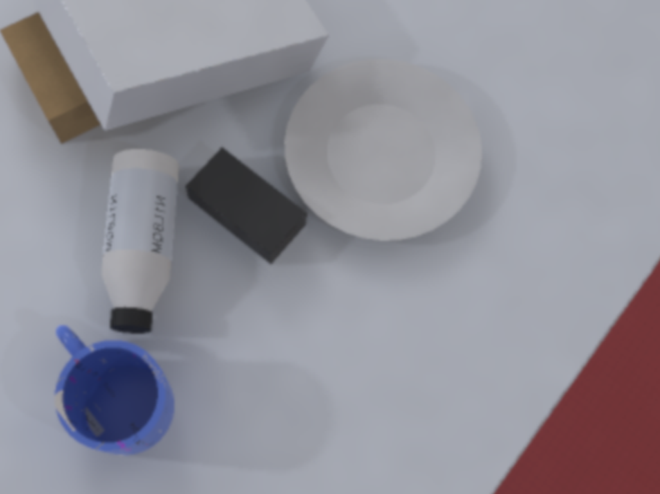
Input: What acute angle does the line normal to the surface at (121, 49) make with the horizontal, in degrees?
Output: 69°
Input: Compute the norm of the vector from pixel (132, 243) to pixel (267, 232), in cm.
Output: 10 centimeters
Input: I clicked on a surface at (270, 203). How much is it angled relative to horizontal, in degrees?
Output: 0°
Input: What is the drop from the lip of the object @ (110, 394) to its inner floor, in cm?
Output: 6 centimeters
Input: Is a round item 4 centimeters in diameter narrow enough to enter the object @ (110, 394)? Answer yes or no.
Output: yes
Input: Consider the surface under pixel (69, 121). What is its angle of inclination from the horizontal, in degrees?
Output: 89°
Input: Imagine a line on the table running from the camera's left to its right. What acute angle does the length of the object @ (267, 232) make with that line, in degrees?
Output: 39°
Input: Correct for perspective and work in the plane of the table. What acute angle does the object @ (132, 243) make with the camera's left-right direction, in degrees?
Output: 89°
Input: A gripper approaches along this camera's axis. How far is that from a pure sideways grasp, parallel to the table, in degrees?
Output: 72°
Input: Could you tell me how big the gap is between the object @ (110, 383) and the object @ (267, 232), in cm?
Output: 11 centimeters
